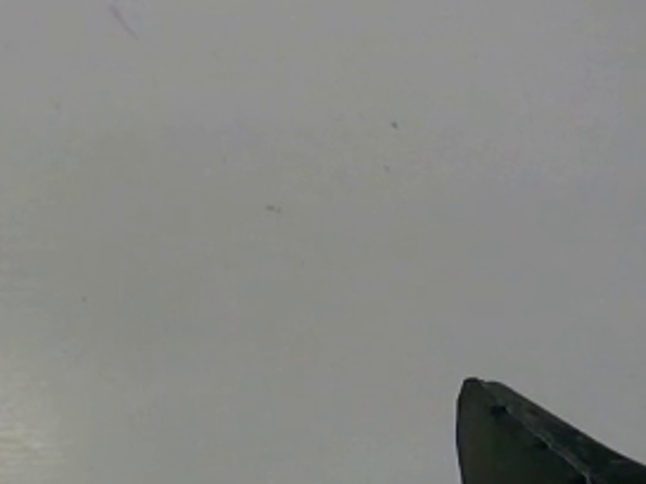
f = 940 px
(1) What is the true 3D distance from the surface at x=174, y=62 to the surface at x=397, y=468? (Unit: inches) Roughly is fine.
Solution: around 8 in
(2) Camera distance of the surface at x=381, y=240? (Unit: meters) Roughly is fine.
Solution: around 0.43 m
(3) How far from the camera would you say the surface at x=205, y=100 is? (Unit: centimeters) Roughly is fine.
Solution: around 43 cm
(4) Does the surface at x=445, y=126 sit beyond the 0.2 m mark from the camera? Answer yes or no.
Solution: yes
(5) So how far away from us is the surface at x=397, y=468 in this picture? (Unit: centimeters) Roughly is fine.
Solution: around 40 cm
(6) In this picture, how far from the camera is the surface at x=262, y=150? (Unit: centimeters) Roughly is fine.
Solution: around 43 cm
